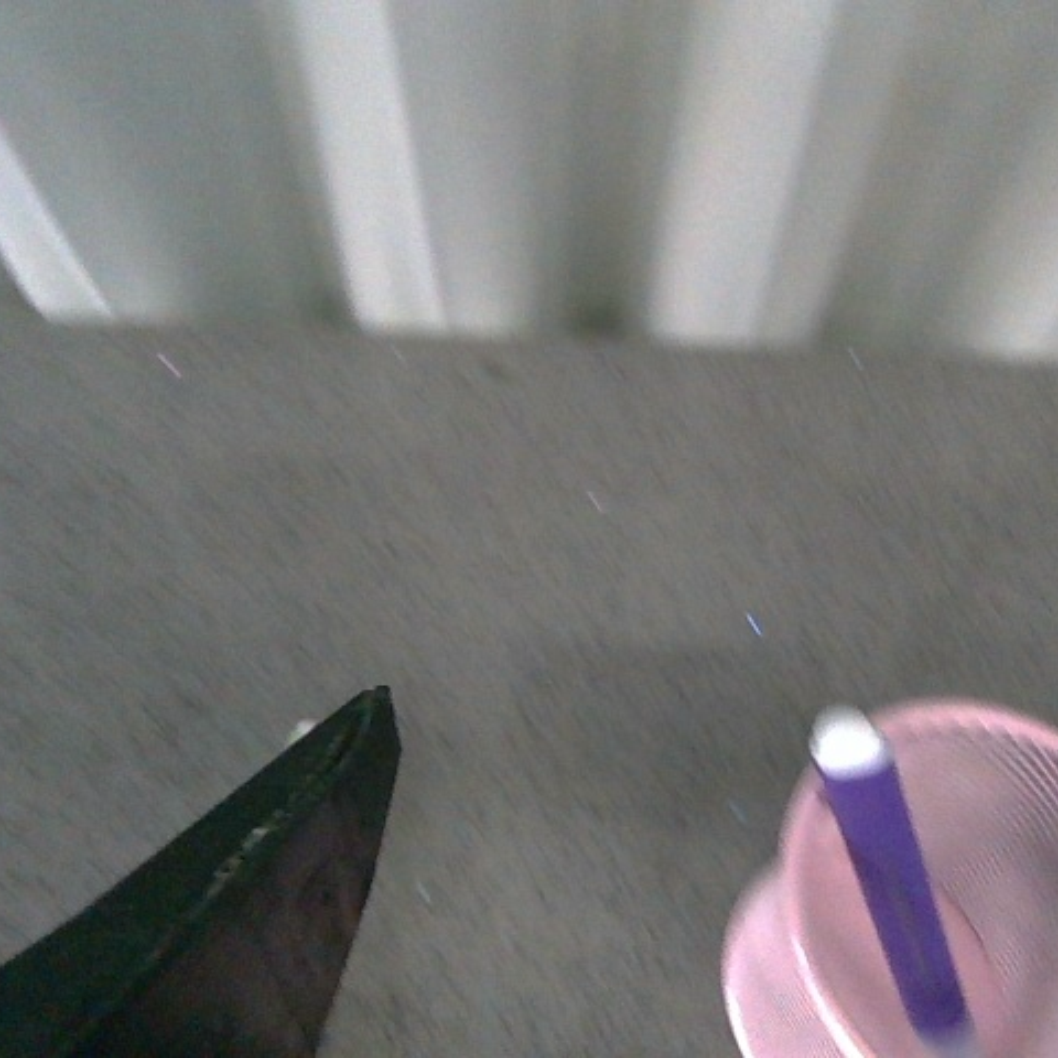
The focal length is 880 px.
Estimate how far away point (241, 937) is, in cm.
6.9
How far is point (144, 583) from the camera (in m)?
0.319
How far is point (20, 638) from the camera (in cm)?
30.1
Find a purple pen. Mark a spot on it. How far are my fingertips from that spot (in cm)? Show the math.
Where the fingertips would meet: at (719, 727), depth ≈ 10.2 cm
Purple pen: at (849, 750), depth ≈ 17.3 cm
Ahead = object depth − fingertip depth = 17.3 − 10.2 = 7.1 cm
Right of the fingertips ≈ 3.2 cm
Down from the fingertips ≈ 2.0 cm
Straight-line distance = √(ahead² + right² + down²) = √(7.1² + 3.2² + 2.0²) = 8.0 cm
